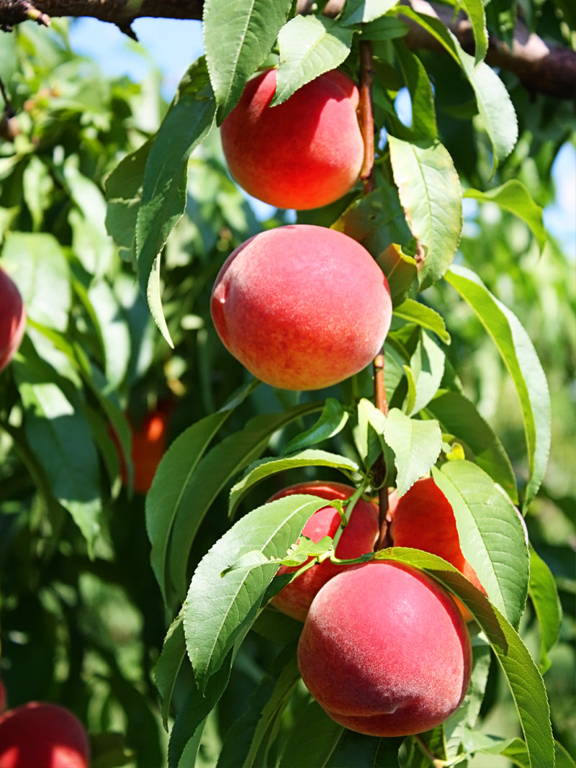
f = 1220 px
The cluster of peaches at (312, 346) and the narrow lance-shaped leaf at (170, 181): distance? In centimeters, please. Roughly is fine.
9

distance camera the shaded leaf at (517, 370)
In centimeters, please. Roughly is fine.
55

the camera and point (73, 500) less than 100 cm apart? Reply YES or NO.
YES

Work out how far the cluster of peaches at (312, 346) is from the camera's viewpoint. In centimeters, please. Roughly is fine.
48

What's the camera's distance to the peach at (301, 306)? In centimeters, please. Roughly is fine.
47

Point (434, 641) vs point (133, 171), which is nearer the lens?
point (434, 641)

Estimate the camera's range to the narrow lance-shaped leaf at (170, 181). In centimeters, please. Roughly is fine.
49

